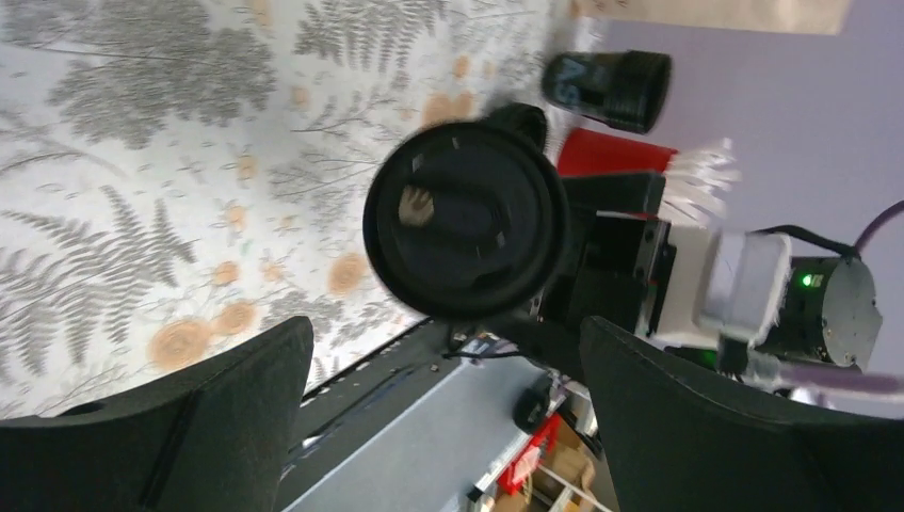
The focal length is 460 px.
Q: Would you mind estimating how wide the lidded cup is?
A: 3.2 in
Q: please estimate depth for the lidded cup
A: 7.1 in
